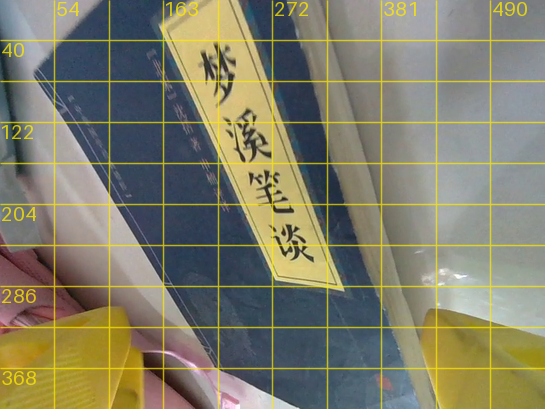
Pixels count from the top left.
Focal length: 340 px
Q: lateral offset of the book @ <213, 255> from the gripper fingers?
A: Left: 0.026m
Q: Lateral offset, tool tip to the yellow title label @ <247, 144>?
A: Left: 0.009m
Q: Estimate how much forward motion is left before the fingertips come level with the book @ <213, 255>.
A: 0.046m
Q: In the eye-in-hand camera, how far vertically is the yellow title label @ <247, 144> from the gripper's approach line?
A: Up: 0.043m
